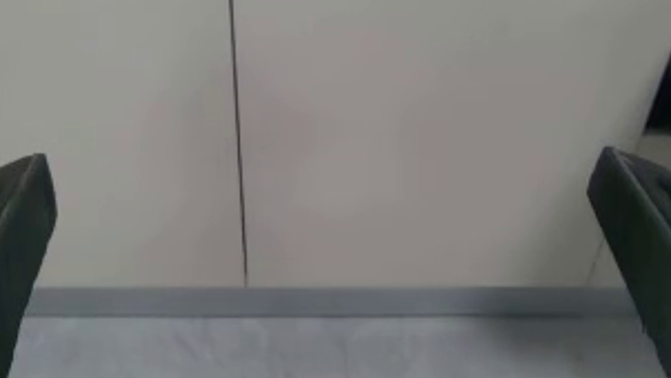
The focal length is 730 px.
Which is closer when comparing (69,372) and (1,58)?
(1,58)

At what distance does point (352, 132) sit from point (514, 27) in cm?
18.6

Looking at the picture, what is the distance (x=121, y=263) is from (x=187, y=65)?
28.8 centimetres

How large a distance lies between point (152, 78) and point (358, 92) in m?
0.204

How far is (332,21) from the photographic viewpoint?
67.2cm

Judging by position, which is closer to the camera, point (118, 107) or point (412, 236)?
point (118, 107)

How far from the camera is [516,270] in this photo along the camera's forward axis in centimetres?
90.3

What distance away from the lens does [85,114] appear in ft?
2.334

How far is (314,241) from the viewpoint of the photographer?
2.791ft

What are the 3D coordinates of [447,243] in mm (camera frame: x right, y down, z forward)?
(130, 64, 866)

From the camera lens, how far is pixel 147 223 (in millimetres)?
813

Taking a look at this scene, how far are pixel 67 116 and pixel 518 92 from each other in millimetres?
453

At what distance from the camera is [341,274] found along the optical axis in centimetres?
89.0

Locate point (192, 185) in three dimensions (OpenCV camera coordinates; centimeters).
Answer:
(-15.8, -0.4, 78.3)

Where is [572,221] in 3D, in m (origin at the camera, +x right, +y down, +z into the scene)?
(0.269, 0.037, 0.853)

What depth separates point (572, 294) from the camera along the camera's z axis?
1.005 m

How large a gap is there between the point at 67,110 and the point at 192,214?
0.603 ft

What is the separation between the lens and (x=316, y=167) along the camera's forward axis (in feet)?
2.559

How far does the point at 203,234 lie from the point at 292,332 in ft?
0.735

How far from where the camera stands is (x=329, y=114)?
2.425 feet
